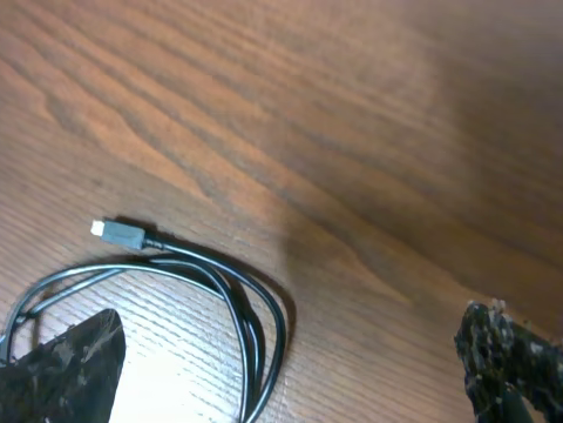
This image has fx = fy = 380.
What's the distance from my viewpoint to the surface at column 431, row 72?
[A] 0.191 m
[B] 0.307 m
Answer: [A] 0.191 m
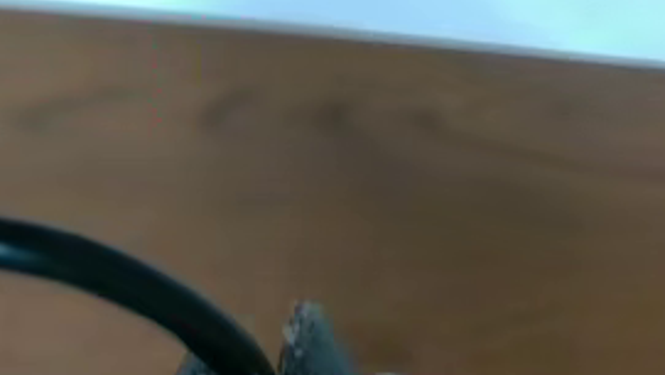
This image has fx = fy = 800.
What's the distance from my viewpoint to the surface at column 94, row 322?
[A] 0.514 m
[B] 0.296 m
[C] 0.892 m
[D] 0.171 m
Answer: [A] 0.514 m
